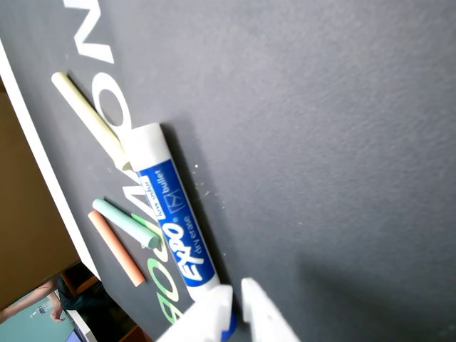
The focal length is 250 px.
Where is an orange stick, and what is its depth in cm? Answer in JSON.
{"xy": [100, 224], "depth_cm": 22.7}
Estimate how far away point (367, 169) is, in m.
0.065
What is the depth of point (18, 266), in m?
0.444
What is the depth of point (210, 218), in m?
0.121
